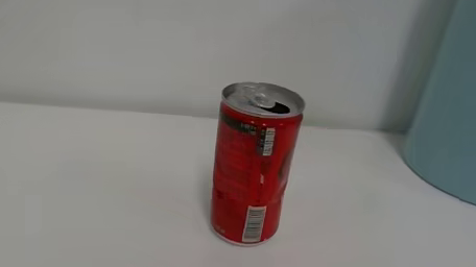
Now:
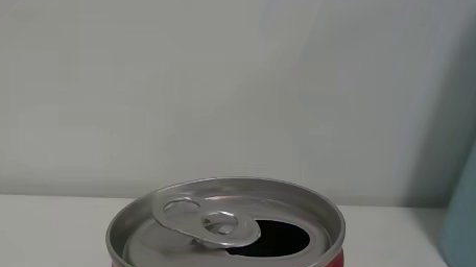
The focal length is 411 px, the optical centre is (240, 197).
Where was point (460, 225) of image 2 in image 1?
[417, 134]
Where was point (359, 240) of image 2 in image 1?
[344, 147]
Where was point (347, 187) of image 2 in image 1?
[336, 114]
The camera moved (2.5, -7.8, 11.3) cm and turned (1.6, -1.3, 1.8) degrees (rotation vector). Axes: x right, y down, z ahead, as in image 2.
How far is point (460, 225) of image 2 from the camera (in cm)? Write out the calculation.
Same point in image 1: (417, 134)
Lens distortion: small
With the camera's turn undone = (417, 134) rotated by (-1.6, 1.3, -1.8) degrees = (426, 139)
Disparity in y = 139 - 225 = -86 px
Pixels from centre = 139 - 197 = -58 px
Depth = (focal length * move down - pixels from centre * move ahead) / disparity = (411 * (-7.8) - (-58) * 11.3) / (-86) = (-3205.8 - (-655.4)) / (-86) = -2550.4 / (-86) = 29.7 cm
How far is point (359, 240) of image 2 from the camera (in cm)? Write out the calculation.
Same point in image 1: (344, 147)
Lens distortion: small
With the camera's turn undone = (344, 147) rotated by (-1.6, 1.3, -1.8) degrees = (352, 155)
Disparity in y = 155 - 240 = -85 px
Pixels from centre = 155 - 197 = -42 px
Depth = (focal length * move down - pixels from centre * move ahead) / disparity = (411 * (-7.8) - (-42) * 11.3) / (-85) = (-3205.8 - (-474.6)) / (-85) = -2731.2 / (-85) = 32.1 cm
